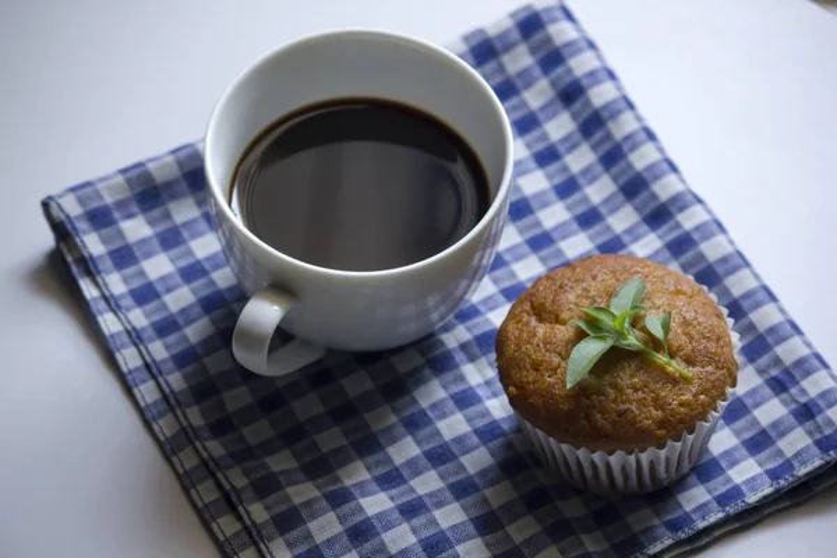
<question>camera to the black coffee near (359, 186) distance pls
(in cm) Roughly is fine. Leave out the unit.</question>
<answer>53</answer>
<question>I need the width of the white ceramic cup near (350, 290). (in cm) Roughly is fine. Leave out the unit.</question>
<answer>9</answer>
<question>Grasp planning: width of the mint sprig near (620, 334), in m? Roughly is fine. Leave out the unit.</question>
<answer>0.03</answer>
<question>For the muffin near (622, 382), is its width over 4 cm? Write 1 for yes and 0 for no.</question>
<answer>1</answer>
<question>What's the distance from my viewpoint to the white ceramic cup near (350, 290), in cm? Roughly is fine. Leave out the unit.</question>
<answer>49</answer>
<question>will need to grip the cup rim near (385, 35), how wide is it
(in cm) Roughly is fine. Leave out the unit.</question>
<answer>9</answer>
